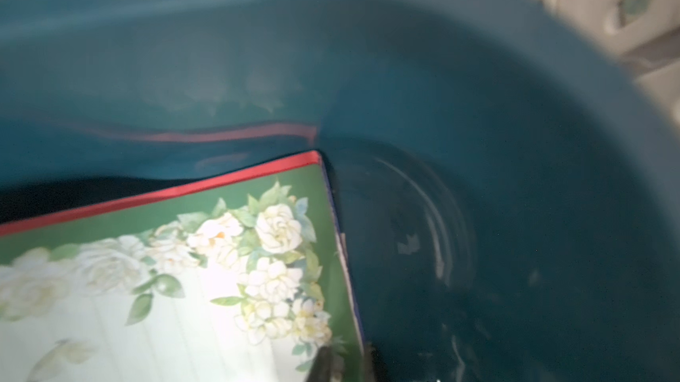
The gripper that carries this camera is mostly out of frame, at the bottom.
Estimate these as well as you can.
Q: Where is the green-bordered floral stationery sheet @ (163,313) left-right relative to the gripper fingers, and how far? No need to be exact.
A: Around 68 mm left.
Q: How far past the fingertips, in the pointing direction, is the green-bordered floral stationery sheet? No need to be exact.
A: Close to 7 mm.
